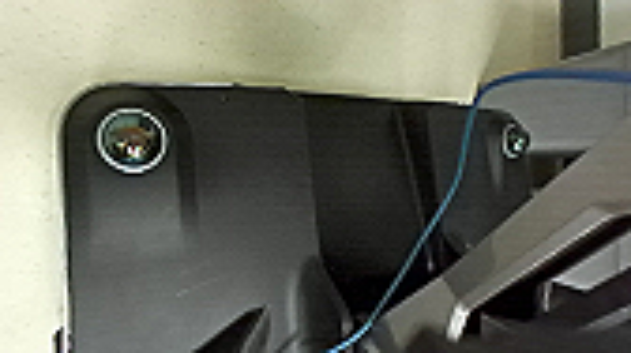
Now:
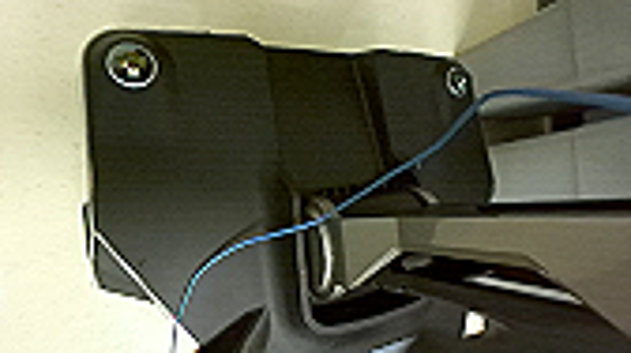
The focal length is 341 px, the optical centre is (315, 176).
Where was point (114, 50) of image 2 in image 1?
[108, 120]
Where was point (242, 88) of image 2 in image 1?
[277, 162]
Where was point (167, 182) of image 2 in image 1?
[176, 301]
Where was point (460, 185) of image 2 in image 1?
hidden
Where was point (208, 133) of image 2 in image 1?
[232, 227]
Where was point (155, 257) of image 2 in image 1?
out of view
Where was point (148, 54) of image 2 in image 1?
[154, 122]
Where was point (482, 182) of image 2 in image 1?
hidden
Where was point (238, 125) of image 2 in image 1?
[271, 214]
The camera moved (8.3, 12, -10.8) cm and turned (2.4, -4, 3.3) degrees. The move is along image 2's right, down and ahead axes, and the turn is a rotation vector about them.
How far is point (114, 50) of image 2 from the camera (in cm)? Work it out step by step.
Match in image 1: (108, 120)
Lens distortion: small
With the camera's turn undone = (108, 120) rotated by (-2.4, 4, -3.3) degrees = (138, 147)
Shift in y = 147 − 50 = 97 px
Pixels from centre = 147 − 176 = -29 px
Depth = (focal length × move down − pixels from centre × move ahead) / shift = (341 × 12 − (-29) × (-10.8)) / 97 = (4092 − 313.2) / 97 = 3778.8 / 97 = 39.0 cm
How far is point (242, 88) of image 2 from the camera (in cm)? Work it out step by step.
Match in image 1: (277, 162)
Lens distortion: small
With the camera's turn undone = (277, 162) rotated by (-2.4, 4, -3.3) degrees = (301, 178)
Shift in y = 178 − 88 = 90 px
Pixels from centre = 178 − 176 = 2 px
Depth = (focal length × move down − pixels from centre × move ahead) / shift = (341 × 12 − 2 × (-10.8)) / 90 = (4092 − (-21.6)) / 90 = 4113.6 / 90 = 45.7 cm
